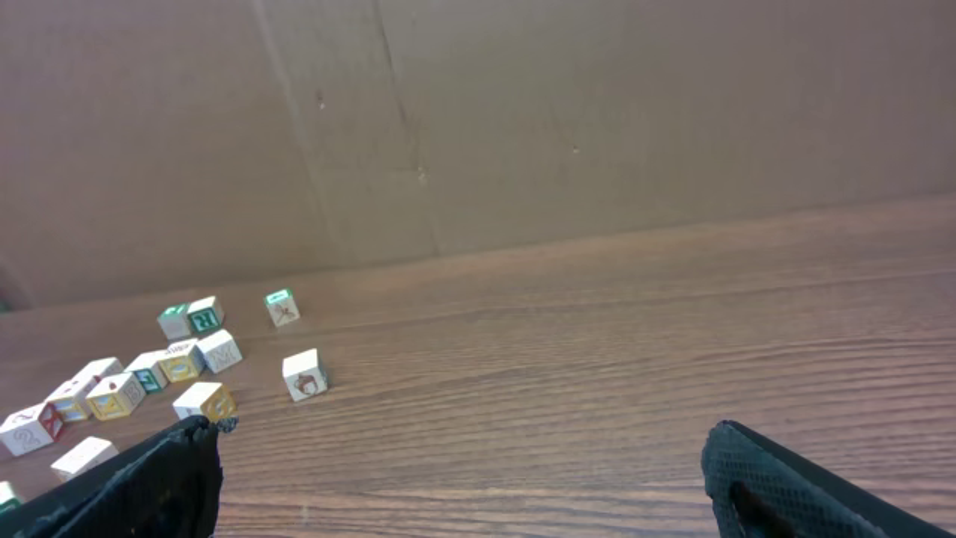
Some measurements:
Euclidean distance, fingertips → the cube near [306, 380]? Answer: Approx. 0.362 meters
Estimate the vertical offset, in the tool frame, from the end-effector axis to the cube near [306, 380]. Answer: 0.193 meters down
